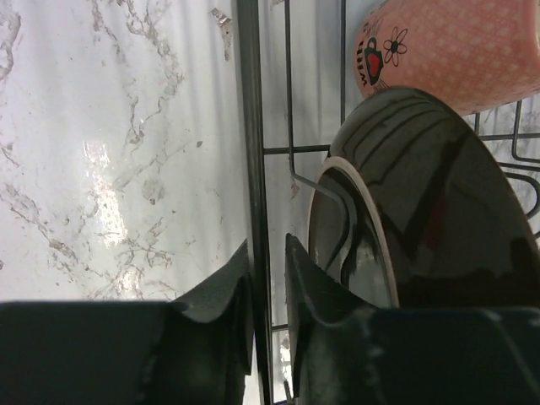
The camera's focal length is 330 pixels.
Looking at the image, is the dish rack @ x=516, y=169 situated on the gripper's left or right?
Right.
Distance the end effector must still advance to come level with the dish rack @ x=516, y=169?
9.6 centimetres.
